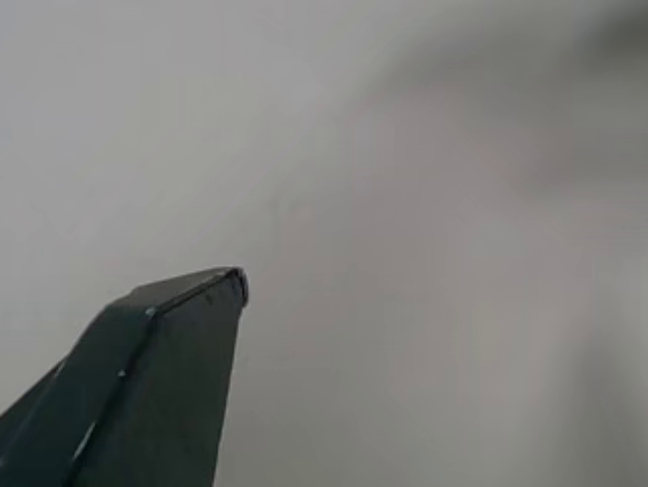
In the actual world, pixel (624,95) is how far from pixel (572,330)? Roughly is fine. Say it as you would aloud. Eighty-two millimetres.
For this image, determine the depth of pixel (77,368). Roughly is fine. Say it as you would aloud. Seventy-four millimetres.
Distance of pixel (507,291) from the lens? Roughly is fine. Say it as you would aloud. One hundred sixty-nine millimetres.
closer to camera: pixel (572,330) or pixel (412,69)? Pixel (572,330).
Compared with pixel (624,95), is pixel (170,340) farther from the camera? No.
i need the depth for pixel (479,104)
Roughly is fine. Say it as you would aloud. Two hundred thirteen millimetres.
